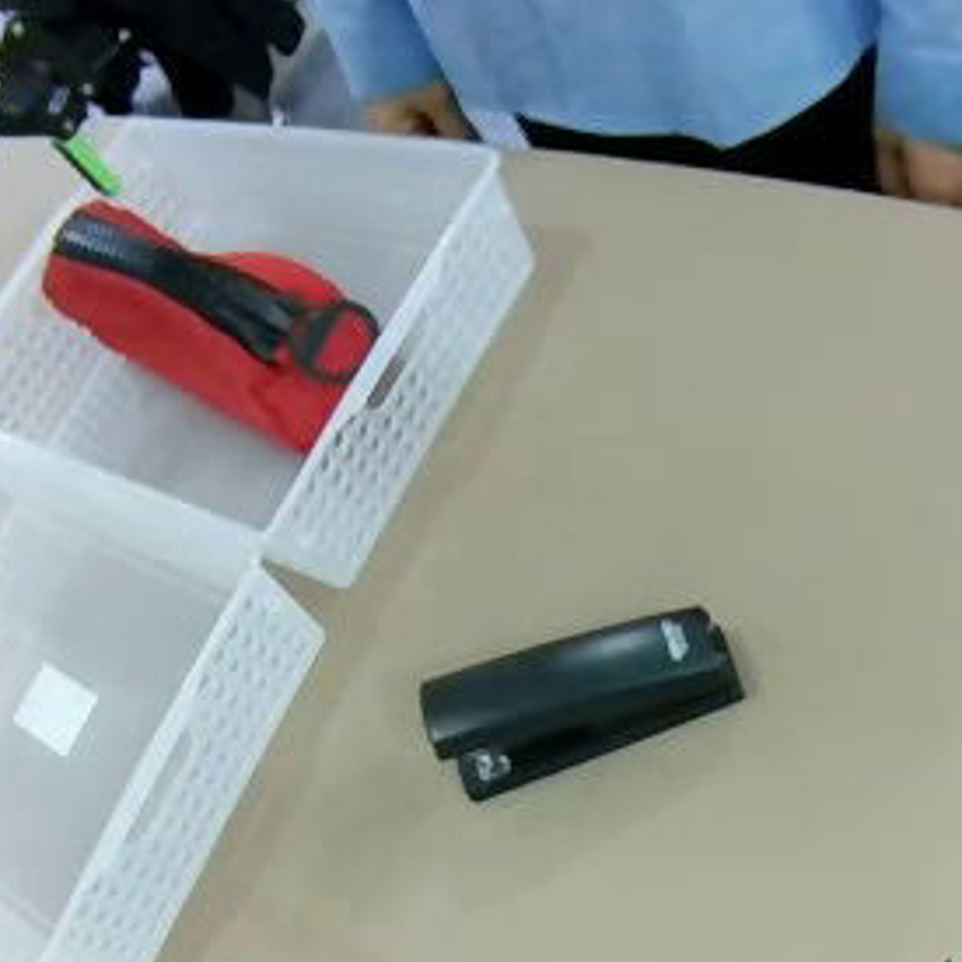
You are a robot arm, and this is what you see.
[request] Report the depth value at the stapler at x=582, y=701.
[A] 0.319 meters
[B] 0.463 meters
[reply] B
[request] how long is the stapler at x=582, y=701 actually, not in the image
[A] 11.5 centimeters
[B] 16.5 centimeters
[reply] A
